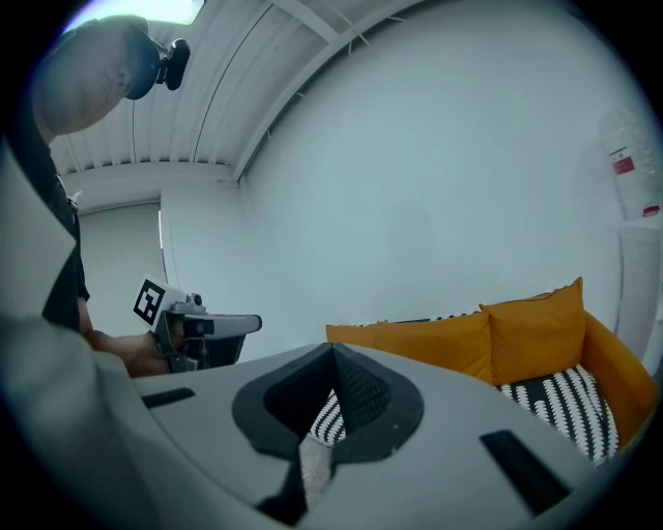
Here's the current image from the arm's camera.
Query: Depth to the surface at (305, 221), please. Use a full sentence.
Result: The estimated depth of the surface at (305, 221) from the camera is 127.3 centimetres.
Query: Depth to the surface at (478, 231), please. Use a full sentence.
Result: The estimated depth of the surface at (478, 231) from the camera is 58.8 centimetres.
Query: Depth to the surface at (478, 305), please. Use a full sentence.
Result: The estimated depth of the surface at (478, 305) from the camera is 63.0 centimetres.
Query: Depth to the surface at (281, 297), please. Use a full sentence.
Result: The estimated depth of the surface at (281, 297) from the camera is 167.0 centimetres.
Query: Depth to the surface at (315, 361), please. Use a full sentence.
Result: The estimated depth of the surface at (315, 361) from the camera is 7.9 centimetres.
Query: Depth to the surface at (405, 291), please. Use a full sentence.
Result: The estimated depth of the surface at (405, 291) from the camera is 87.2 centimetres.
